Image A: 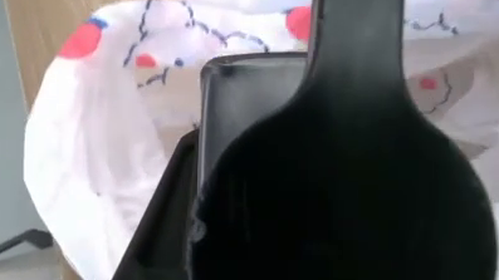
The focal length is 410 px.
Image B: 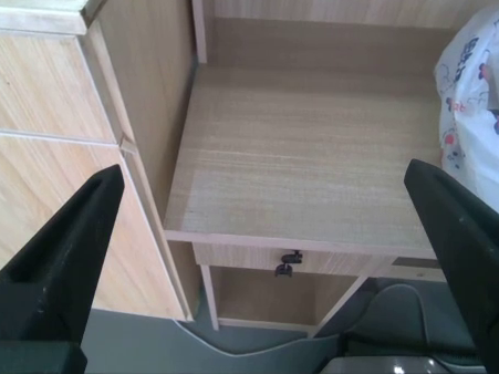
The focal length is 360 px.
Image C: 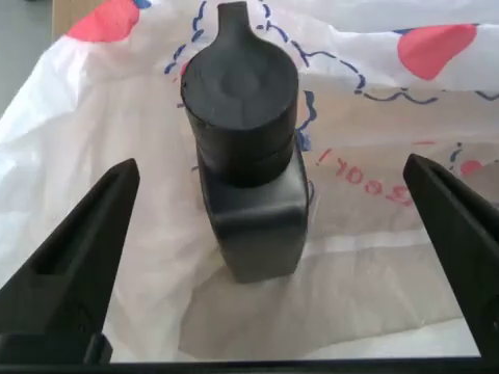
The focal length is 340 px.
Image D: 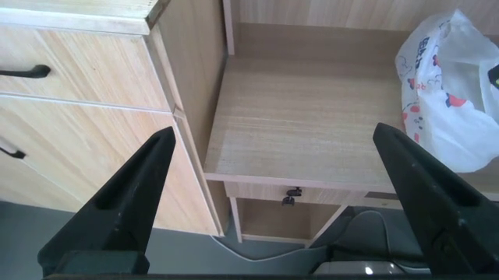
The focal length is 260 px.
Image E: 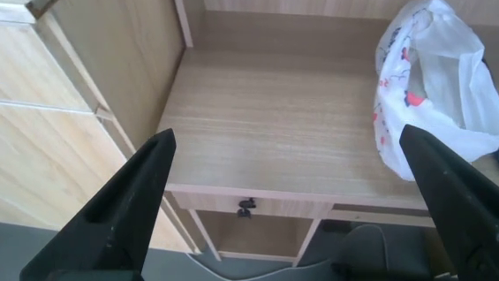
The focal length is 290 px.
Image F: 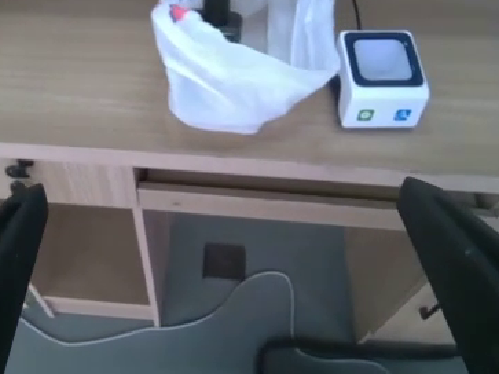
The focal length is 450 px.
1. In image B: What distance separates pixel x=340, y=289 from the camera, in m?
0.702 m
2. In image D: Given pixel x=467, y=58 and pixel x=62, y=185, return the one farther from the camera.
pixel x=62, y=185
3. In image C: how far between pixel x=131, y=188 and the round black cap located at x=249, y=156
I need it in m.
0.045 m
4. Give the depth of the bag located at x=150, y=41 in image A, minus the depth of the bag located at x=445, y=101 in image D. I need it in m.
-0.131 m
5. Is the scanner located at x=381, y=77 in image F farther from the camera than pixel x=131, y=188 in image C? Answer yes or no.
yes
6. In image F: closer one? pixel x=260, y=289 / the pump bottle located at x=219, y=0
the pump bottle located at x=219, y=0
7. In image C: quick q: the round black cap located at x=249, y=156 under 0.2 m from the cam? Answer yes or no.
yes
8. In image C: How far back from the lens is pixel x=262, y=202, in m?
0.113 m
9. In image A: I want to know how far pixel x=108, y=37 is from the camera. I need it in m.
0.218 m
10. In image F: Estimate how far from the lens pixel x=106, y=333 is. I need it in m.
1.016 m
